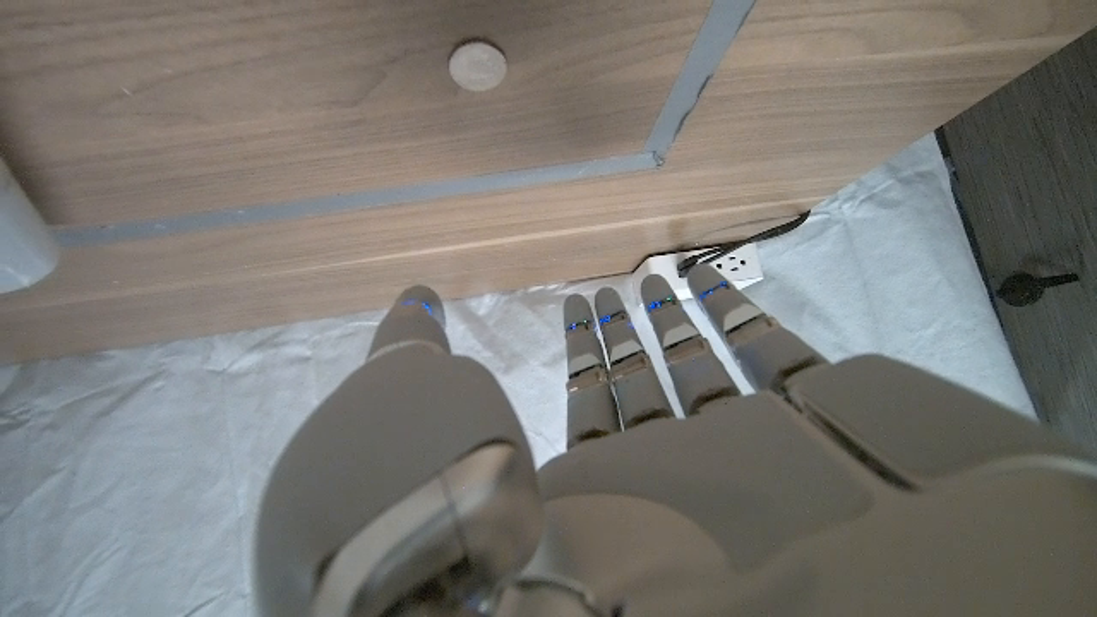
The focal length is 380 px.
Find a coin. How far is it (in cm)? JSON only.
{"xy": [477, 64], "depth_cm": 15.8}
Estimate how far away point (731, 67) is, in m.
0.184
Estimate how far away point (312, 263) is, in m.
0.324
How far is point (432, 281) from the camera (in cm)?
42.8
